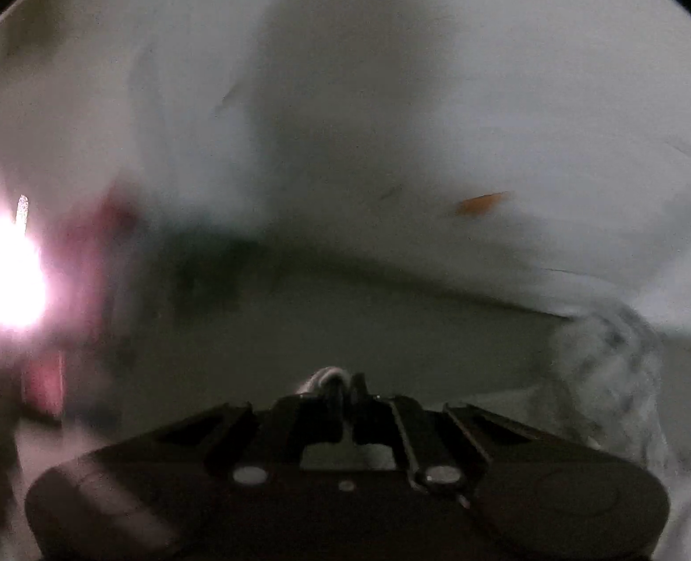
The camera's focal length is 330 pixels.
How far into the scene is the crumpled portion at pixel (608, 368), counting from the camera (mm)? About 295 millimetres from the camera.
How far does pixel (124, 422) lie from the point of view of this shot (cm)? It's roughly 30 centimetres from the lens.
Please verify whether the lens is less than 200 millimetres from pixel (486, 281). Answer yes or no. no
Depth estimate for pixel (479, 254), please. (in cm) Estimated at 44 centimetres.
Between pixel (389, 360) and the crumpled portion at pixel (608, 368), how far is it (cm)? 28 centimetres or so.
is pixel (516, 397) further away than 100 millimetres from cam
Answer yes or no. yes
